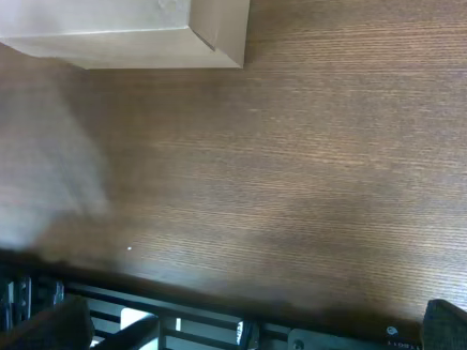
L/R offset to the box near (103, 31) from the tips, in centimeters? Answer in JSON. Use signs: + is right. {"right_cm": -11.7}
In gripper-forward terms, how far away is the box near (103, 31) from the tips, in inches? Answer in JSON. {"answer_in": 8.3}
